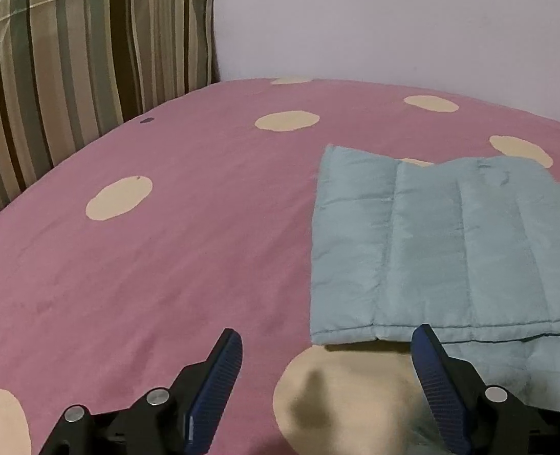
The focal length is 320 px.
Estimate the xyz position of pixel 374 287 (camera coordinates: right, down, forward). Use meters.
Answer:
(0.049, 0.031, 0.157)

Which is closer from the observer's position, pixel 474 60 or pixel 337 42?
pixel 474 60

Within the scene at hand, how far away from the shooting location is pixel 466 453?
1.95 inches

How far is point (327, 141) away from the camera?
1.371 ft

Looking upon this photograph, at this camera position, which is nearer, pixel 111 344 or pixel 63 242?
pixel 111 344

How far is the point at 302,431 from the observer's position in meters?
0.133

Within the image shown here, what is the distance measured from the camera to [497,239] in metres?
0.179

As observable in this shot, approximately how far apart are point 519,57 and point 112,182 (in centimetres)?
83.0

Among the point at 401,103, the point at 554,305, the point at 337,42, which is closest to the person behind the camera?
the point at 554,305

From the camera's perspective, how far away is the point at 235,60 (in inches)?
34.79

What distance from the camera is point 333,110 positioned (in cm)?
52.7

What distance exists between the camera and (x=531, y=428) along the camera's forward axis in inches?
1.88

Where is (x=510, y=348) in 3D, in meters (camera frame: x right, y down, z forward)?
(0.121, 0.062, 0.126)

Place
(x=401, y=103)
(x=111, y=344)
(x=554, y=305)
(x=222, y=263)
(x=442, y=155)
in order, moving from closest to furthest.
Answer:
(x=554, y=305)
(x=111, y=344)
(x=222, y=263)
(x=442, y=155)
(x=401, y=103)

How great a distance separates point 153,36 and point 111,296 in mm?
763

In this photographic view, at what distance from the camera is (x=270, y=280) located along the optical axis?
22.4 centimetres

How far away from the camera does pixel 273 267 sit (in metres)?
0.235

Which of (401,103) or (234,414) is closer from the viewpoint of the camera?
(234,414)

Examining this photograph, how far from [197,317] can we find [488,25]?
0.778m

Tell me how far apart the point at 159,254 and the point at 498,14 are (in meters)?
0.783

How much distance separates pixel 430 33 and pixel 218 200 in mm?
636

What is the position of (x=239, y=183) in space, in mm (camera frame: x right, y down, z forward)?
(-45, -48, 345)

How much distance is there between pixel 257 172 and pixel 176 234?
12.5cm
